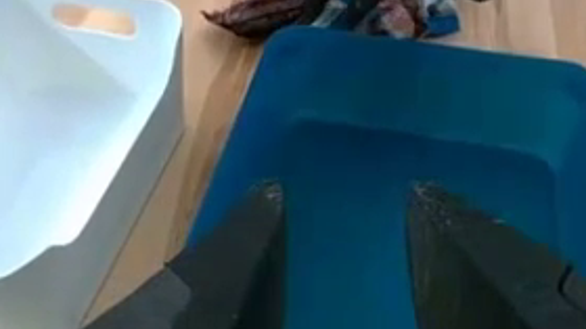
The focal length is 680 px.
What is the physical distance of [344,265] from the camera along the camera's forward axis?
0.37m

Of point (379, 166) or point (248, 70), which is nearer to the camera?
point (379, 166)

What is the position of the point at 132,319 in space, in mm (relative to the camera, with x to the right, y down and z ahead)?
(-15, 14, 65)

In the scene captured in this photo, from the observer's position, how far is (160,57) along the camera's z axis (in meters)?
0.41

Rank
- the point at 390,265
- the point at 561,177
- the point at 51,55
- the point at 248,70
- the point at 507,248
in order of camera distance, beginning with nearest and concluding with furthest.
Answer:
1. the point at 507,248
2. the point at 390,265
3. the point at 561,177
4. the point at 51,55
5. the point at 248,70

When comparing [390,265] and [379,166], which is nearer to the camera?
[390,265]

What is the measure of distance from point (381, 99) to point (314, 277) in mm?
115

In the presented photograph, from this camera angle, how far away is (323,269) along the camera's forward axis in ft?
1.20

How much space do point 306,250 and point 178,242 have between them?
7.0 centimetres

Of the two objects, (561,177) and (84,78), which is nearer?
(561,177)

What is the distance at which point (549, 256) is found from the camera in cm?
8.0

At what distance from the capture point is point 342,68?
398mm

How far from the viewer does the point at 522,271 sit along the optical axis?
0.248ft

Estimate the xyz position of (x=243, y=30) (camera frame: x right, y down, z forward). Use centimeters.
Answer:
(-3.5, -9.6, 47.9)

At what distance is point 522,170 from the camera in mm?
403

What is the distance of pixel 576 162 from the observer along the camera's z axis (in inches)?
14.52

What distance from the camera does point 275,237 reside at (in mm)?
86

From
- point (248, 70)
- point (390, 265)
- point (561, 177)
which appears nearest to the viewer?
point (390, 265)

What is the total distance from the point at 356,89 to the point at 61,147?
18.4cm

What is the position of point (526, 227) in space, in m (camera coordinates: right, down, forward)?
(0.128, 0.034, 0.379)

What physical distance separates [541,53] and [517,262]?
1.436 ft

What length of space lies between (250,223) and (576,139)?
12.91 inches

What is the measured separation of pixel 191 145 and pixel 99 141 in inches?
2.25
